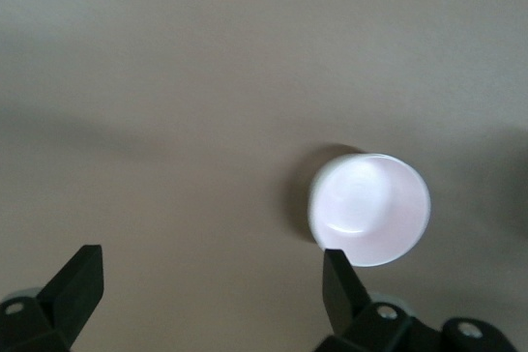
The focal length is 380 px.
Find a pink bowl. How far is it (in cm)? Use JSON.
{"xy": [370, 208], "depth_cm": 40.8}
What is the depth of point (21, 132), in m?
0.392
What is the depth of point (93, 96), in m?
0.389
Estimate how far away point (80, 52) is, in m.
0.381
